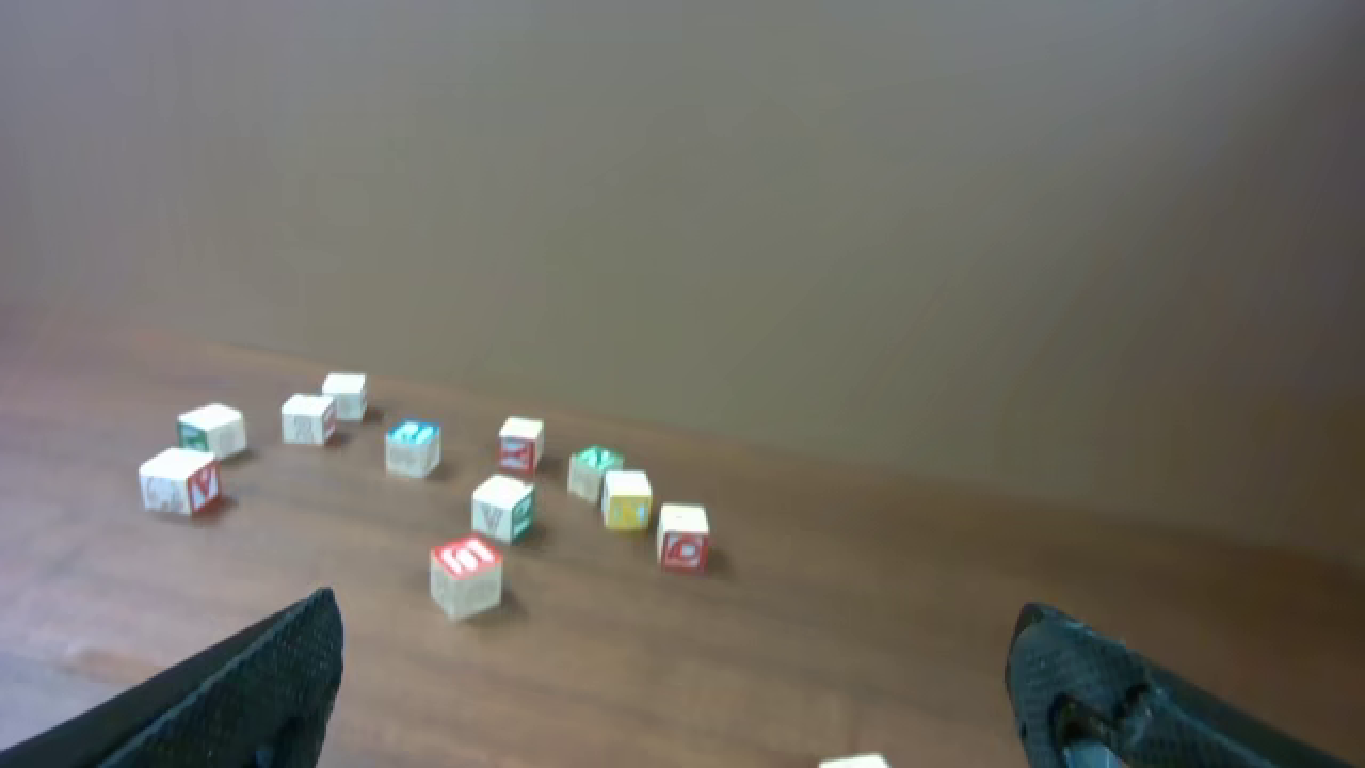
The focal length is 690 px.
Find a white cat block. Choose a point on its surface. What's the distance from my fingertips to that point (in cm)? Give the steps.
Where the fingertips would meet: at (674, 636), depth ≈ 9.5 cm
White cat block: at (182, 487), depth ≈ 42.8 cm
Ahead = object depth − fingertip depth = 42.8 − 9.5 = 33.3 cm
Right of the fingertips ≈ -30.8 cm
Down from the fingertips ≈ 3.1 cm
Distance = √(ahead² + right² + down²) = √(33.3² + (-30.8)² + 3.1²) = 45.5 cm
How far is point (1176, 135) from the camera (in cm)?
51.1
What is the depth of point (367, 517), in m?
0.463
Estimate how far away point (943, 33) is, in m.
0.513
